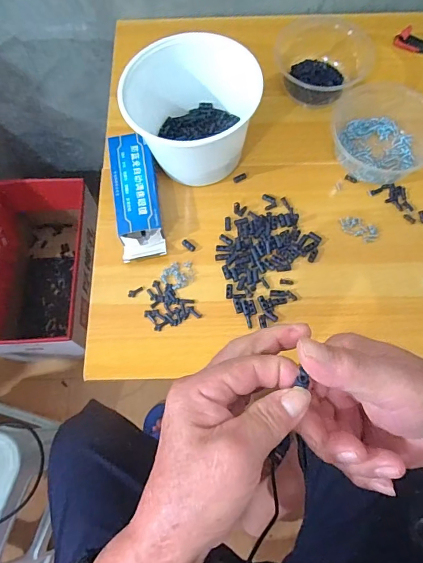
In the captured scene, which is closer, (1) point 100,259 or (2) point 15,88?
(1) point 100,259

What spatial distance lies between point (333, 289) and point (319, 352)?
1.034 feet

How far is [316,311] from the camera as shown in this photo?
1.650 ft

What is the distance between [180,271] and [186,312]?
5.6 centimetres

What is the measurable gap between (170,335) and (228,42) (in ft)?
1.169

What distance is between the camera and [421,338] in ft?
1.646

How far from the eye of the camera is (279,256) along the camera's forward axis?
1.714ft

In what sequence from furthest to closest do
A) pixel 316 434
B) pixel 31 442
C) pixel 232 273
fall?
pixel 31 442 > pixel 232 273 > pixel 316 434

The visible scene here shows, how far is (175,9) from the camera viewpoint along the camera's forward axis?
0.680 meters

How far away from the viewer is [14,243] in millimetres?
987

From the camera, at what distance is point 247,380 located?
234mm

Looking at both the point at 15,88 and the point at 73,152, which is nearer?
the point at 15,88

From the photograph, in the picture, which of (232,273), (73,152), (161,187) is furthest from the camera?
(73,152)

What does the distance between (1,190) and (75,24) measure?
40.8 centimetres

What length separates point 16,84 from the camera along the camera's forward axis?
0.808 metres

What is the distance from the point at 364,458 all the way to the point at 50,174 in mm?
1017

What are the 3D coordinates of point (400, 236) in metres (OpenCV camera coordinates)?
(0.245, -0.058, 0.530)

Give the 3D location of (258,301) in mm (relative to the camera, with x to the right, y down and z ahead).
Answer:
(59, 25, 503)

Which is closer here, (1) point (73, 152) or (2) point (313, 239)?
(2) point (313, 239)

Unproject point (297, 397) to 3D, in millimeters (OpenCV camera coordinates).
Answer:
(49, 66, 229)

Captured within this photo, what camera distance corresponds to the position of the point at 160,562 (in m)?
0.205

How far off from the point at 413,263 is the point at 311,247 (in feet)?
0.435

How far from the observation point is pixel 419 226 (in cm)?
53.2
